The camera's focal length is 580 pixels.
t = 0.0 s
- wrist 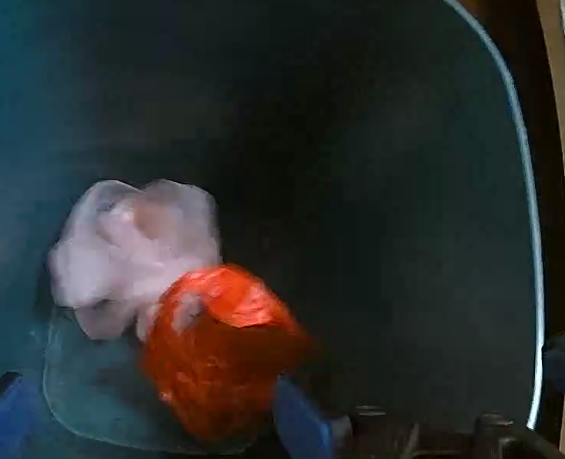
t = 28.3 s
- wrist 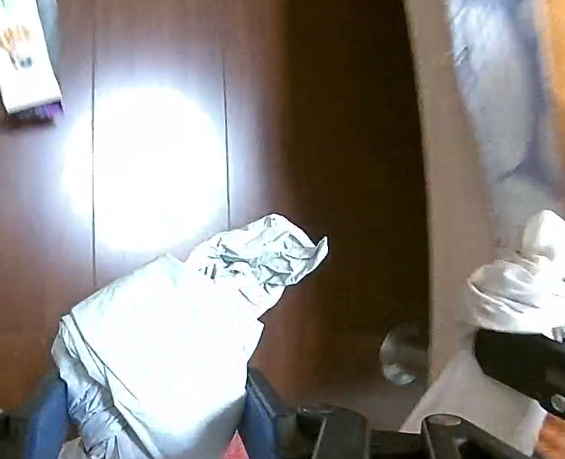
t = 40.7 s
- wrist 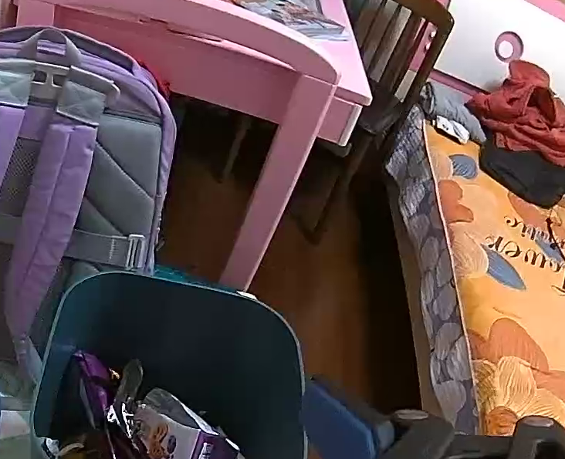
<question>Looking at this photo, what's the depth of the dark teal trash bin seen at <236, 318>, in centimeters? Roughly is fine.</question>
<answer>I'd say 55 cm.</answer>
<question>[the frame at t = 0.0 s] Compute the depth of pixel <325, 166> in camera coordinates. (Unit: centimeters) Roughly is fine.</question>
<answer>Around 34 cm.</answer>
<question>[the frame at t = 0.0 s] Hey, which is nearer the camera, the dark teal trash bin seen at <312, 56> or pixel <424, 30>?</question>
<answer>The nearer one is pixel <424, 30>.</answer>
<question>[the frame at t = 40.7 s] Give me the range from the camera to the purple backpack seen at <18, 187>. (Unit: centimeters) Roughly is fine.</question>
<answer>I'd say 58 cm.</answer>
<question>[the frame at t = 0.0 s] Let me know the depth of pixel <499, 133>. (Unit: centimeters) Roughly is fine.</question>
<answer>That's 22 cm.</answer>
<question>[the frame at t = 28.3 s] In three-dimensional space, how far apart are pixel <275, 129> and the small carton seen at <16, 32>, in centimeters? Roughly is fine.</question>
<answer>The distance is about 29 cm.</answer>
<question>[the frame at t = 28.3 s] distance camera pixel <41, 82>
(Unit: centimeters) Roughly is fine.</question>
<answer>Approximately 47 cm.</answer>
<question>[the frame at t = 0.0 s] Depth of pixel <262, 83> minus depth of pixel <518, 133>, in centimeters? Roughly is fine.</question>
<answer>9 cm.</answer>
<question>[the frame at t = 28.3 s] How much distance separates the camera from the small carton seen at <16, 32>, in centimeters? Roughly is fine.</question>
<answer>About 46 cm from the camera.</answer>
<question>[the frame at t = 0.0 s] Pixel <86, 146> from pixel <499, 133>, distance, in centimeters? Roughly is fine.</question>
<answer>About 23 cm.</answer>
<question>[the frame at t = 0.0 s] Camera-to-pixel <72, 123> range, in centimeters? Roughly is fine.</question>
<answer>30 cm from the camera.</answer>
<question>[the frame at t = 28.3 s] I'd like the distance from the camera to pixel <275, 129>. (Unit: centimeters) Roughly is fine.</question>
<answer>It's about 63 cm away.</answer>
